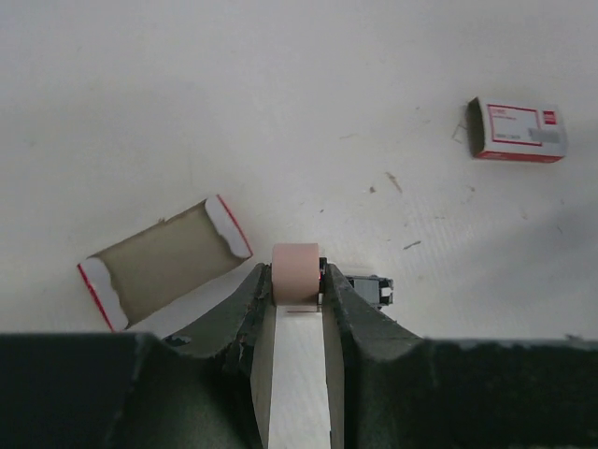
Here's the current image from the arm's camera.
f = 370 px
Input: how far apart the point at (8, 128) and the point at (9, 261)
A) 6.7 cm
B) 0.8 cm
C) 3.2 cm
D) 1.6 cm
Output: A)
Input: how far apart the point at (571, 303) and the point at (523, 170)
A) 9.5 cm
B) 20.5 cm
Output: A)
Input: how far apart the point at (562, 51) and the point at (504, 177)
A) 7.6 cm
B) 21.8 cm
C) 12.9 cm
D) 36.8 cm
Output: C)
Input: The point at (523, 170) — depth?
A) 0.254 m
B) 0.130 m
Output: A)
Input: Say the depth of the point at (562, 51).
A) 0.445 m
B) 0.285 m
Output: B)
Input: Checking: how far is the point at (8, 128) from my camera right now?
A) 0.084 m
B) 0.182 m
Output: B)
